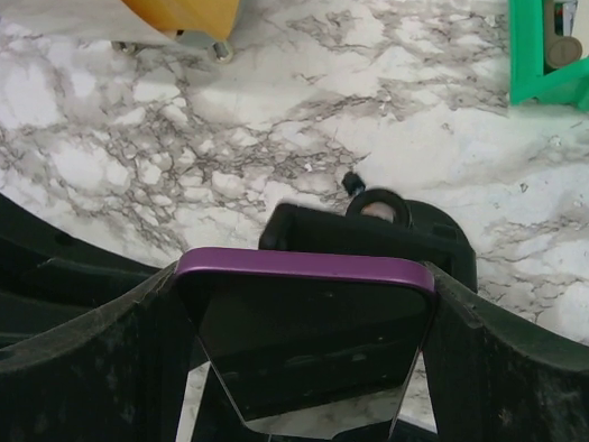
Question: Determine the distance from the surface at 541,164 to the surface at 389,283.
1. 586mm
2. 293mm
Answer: 2. 293mm

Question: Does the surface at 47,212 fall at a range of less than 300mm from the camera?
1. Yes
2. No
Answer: 2. No

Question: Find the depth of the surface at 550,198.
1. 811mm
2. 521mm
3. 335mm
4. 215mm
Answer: 3. 335mm

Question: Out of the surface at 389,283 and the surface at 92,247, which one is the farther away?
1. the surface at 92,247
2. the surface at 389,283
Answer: 1. the surface at 92,247

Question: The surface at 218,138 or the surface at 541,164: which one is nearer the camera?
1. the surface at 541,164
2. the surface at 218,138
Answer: 1. the surface at 541,164

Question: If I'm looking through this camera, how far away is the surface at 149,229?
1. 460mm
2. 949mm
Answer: 1. 460mm

